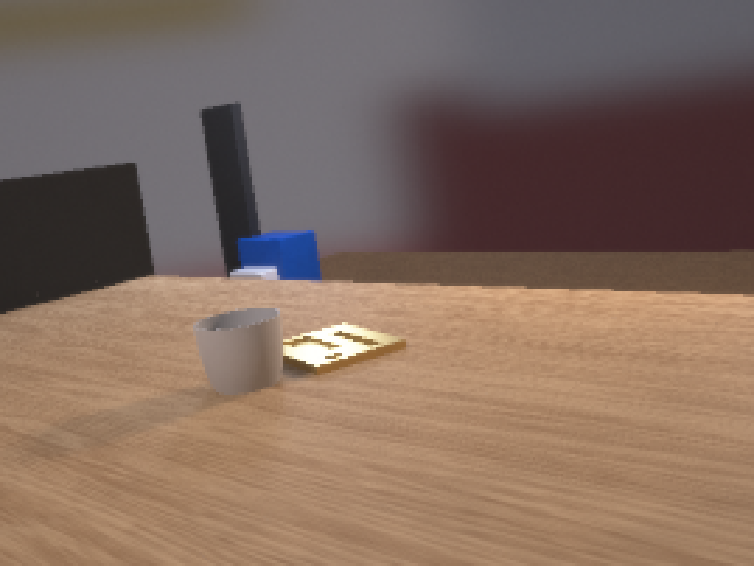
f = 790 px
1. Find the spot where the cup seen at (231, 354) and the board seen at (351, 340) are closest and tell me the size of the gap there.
Approx. 2 cm.
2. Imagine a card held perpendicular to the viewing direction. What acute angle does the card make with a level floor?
Approx. 79 degrees.
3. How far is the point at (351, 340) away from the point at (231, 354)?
Approx. 19 cm.
